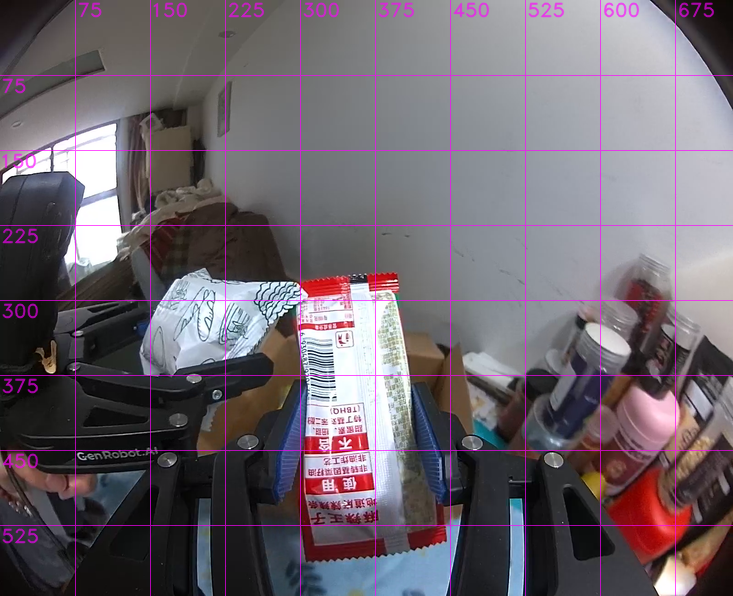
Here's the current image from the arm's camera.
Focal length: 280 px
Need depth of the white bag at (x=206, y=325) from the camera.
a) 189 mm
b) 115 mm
b
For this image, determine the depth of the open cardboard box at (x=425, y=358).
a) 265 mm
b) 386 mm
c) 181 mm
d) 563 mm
b
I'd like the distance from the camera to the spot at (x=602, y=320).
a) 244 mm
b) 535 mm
a
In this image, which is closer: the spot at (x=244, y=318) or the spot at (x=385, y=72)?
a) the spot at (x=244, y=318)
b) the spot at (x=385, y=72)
a
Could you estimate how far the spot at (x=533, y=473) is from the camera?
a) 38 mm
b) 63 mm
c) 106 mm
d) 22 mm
b
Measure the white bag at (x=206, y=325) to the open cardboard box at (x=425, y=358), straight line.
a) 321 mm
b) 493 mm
a
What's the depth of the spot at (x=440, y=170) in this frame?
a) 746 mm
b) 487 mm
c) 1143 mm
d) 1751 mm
b
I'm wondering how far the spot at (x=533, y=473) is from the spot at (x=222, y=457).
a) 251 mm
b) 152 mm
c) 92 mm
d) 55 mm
c
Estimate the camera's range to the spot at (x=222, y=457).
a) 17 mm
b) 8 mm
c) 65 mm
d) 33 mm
c
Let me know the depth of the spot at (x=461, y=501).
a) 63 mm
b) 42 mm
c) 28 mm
a
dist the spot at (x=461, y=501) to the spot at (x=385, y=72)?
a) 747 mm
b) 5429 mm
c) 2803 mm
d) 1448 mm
a
